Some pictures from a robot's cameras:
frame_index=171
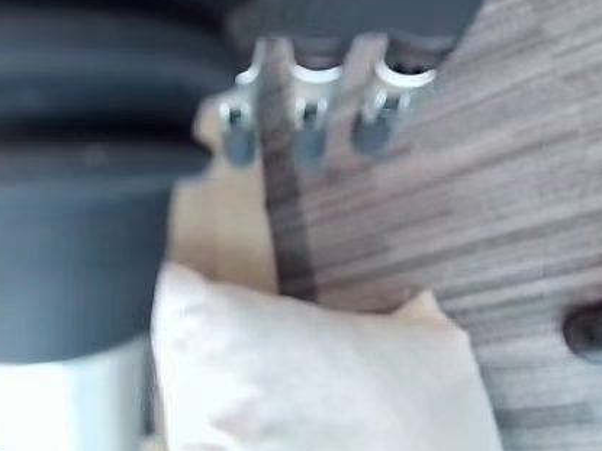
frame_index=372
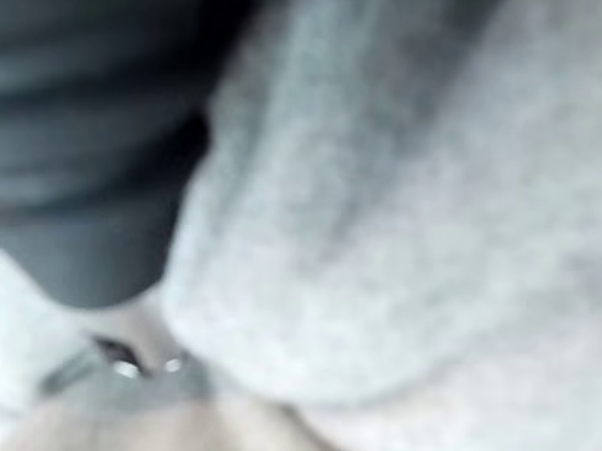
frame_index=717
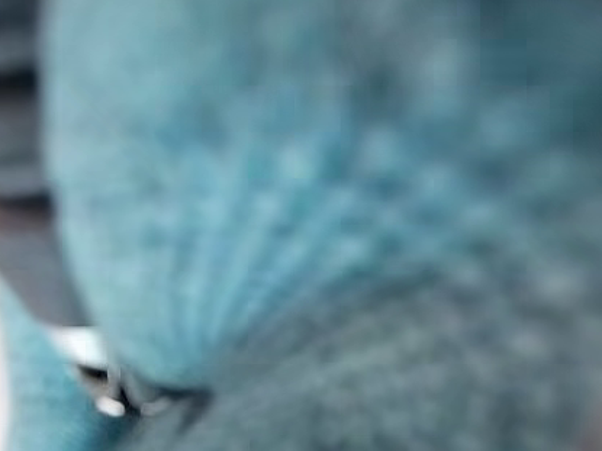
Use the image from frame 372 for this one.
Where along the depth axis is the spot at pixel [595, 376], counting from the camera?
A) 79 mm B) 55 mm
A

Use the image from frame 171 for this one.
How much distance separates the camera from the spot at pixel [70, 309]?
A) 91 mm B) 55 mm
B

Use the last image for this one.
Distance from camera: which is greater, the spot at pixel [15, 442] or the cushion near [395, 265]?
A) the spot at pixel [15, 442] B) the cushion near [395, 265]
A

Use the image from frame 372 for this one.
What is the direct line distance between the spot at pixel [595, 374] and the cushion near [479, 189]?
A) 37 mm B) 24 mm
A

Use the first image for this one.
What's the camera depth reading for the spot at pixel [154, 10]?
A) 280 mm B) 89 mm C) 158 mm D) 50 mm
D

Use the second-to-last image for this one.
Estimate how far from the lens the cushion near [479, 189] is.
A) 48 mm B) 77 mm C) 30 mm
B

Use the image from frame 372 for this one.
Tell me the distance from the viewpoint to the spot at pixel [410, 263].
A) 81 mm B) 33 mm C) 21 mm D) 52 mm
A

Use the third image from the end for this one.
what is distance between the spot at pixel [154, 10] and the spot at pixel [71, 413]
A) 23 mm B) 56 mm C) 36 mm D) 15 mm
B

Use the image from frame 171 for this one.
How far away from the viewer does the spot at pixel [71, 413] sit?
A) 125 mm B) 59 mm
B

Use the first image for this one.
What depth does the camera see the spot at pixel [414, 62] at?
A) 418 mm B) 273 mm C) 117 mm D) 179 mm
C

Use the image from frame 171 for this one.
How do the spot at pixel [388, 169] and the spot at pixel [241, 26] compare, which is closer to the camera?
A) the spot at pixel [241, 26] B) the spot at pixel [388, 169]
A

